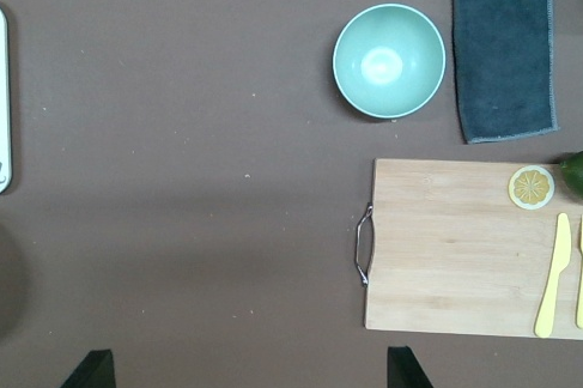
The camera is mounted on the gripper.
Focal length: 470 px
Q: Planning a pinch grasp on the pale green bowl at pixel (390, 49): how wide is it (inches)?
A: 5.2 inches.
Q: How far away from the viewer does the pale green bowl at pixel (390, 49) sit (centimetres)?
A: 58.4 centimetres.
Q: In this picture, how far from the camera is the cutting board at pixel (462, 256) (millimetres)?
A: 622 millimetres.
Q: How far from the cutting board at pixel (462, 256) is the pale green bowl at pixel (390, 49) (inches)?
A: 11.4 inches.
